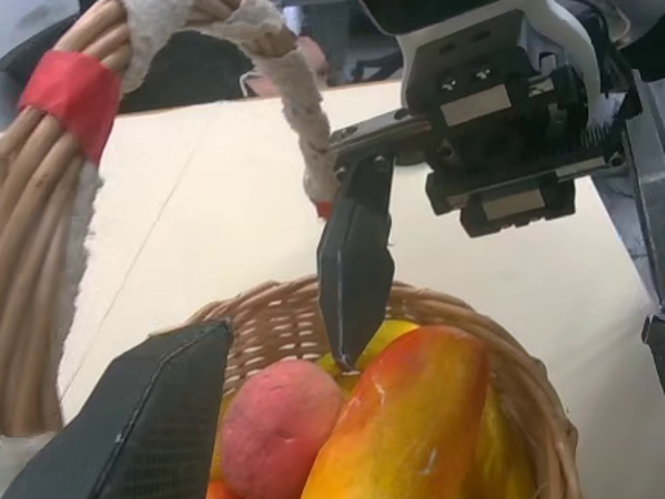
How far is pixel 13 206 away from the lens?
0.421 feet

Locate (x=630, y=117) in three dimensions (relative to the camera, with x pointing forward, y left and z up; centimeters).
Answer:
(17.2, -8.6, 3.8)

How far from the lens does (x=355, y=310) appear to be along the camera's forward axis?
0.589 feet

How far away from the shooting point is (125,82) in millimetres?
144

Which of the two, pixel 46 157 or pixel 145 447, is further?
pixel 46 157

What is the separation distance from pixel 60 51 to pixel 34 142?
0.072 feet

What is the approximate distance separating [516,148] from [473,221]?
0.099ft

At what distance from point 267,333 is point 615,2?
0.222 metres

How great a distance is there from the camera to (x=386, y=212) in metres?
0.198

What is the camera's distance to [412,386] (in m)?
0.196

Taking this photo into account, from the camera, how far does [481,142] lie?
185mm

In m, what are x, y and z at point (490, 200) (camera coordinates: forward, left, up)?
(0.194, -0.051, 0.016)

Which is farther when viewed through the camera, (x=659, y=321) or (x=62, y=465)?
(x=659, y=321)

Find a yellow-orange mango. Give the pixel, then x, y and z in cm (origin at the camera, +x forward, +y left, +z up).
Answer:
(386,469), at (18.2, -1.6, -6.8)

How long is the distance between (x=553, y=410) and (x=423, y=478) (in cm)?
6.0

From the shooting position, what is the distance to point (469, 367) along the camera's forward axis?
20.2 cm

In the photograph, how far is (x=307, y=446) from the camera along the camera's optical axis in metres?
0.206

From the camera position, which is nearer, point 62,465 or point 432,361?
point 62,465
